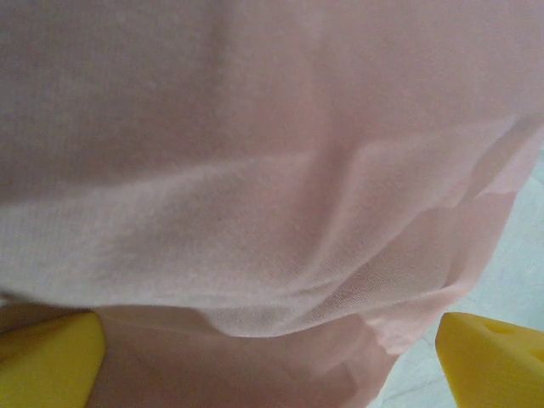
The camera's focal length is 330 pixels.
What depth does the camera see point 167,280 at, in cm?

9.4 cm or so.

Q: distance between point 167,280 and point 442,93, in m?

Estimated: 0.126 m.

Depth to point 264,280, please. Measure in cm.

About 10.7 cm from the camera.

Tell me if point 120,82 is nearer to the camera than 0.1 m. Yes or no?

Yes

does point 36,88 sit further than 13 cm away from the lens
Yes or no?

No

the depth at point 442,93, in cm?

Maybe 13.4 cm.

